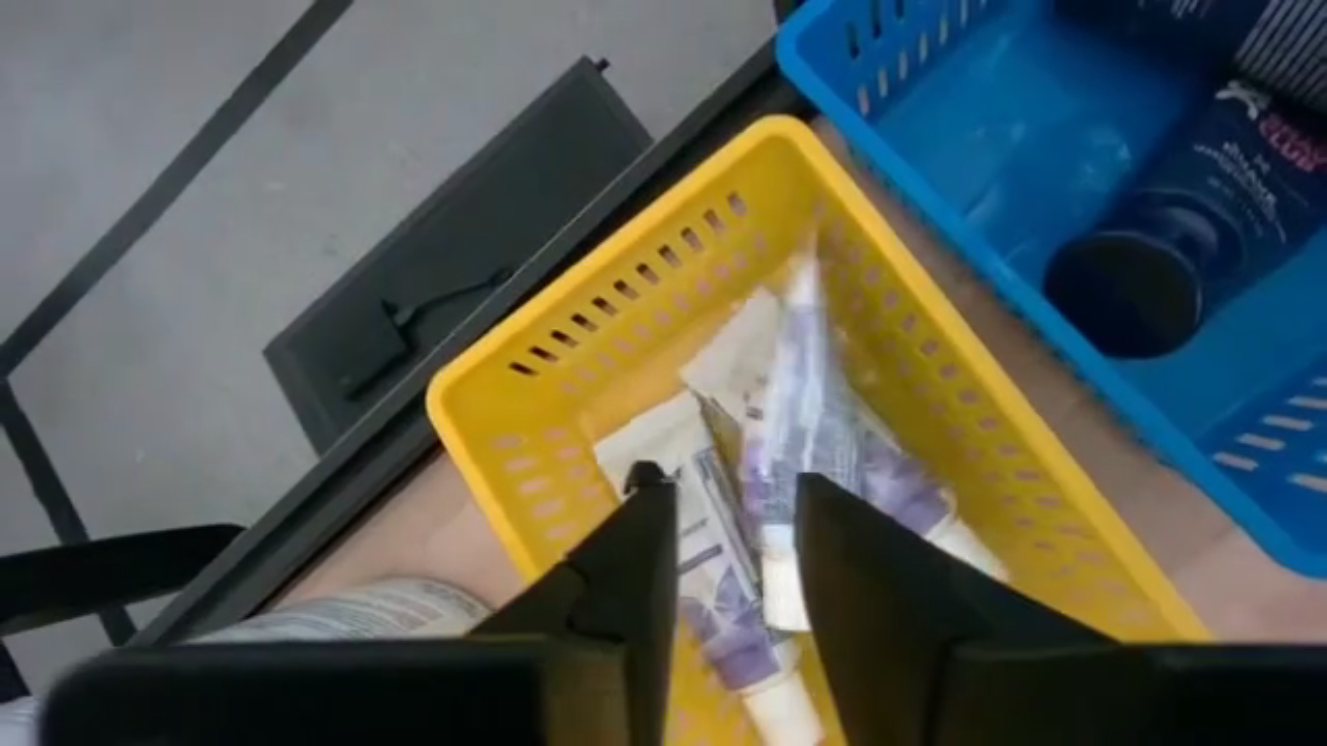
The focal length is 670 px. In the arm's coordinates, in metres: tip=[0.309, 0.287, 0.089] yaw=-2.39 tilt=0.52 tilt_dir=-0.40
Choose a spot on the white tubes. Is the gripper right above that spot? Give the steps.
White tubes: pixel (772, 543)
Where the gripper would land: (767, 483)
Gap right in the picture ~ 0.001 m
Gap up in the picture ~ -0.016 m
Picture right, in the arm's axes = (cos(yaw), sin(yaw)) = (cos(-2.39), sin(-2.39)) = (-0.731, -0.683)
Picture up, in the arm's axes = (-sin(yaw), cos(yaw)) = (0.683, -0.731)
Move = gap right * picture right + gap up * picture up = 0.001 * (-0.731, -0.683) + (-0.016) * (0.683, -0.731) = (-0.012, 0.011) m
Target = tip + move = (0.309, 0.287) + (-0.012, 0.011) = (0.297, 0.298) m
Length of the move = sqrt((-0.012)**2 + 0.011**2) = 0.016 m
Lined up (within 0.02 m)? 0.016 < 0.02, so yes
